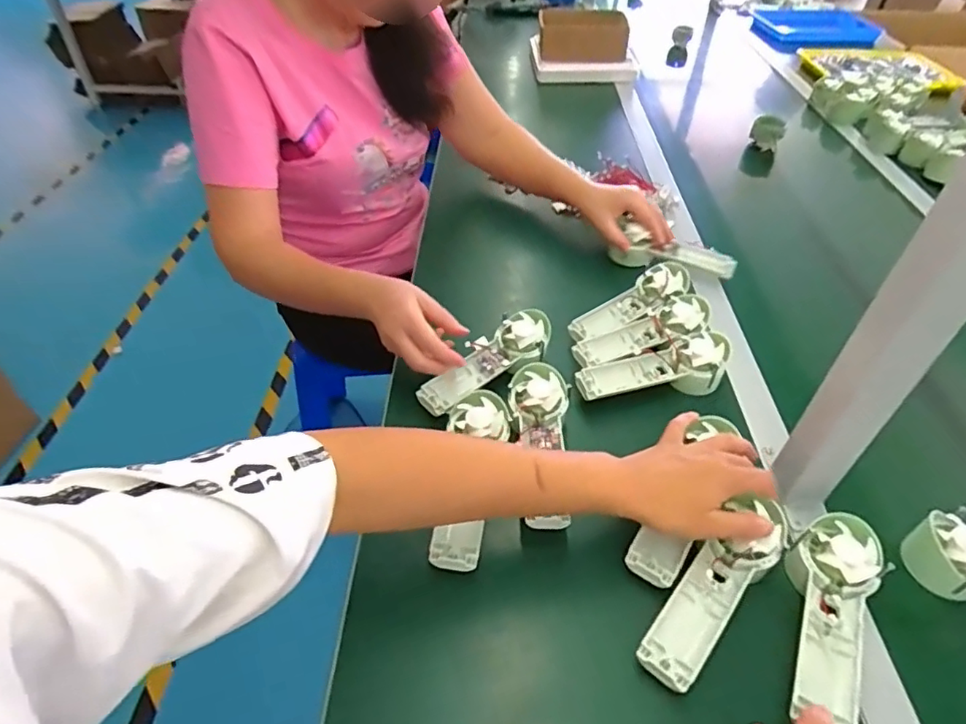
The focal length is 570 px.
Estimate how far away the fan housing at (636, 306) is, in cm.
72.9
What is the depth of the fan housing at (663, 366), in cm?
64.3
